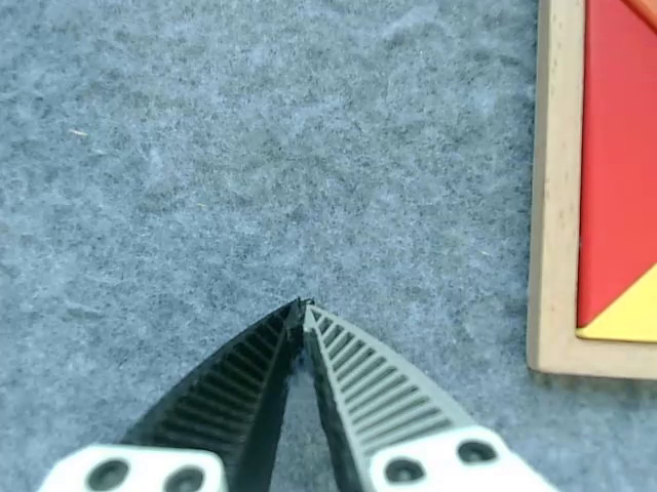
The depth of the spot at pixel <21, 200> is 140 mm.
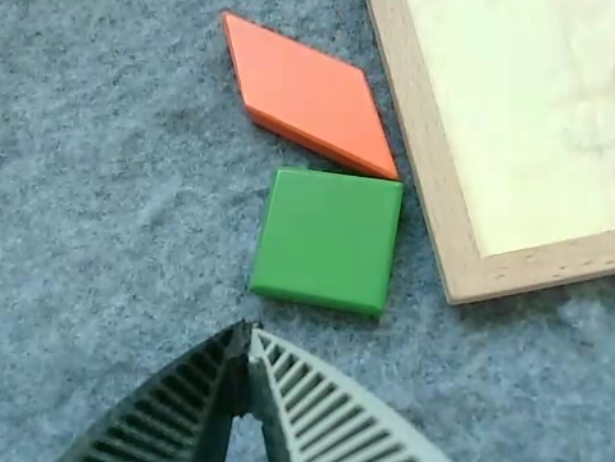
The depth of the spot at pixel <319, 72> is 167 mm.
